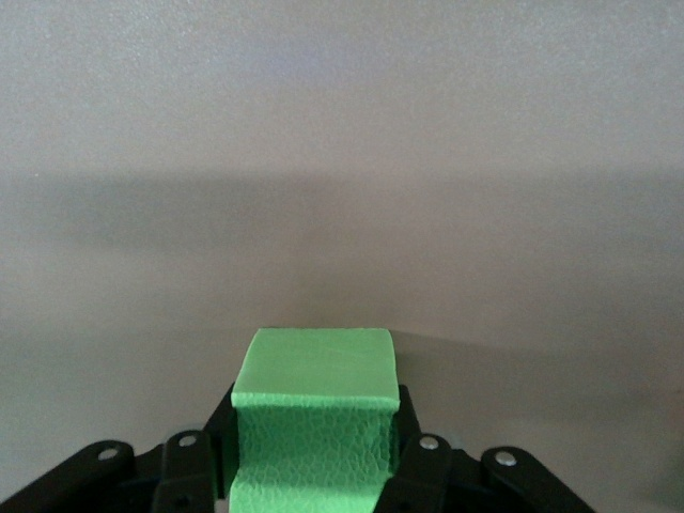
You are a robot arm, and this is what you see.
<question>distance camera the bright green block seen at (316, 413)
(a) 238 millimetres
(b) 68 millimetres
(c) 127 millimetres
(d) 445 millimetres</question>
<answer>c</answer>
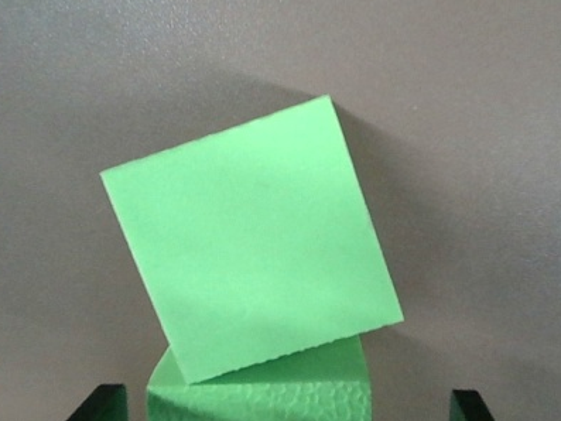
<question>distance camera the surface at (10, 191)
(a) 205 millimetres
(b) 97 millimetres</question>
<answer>a</answer>
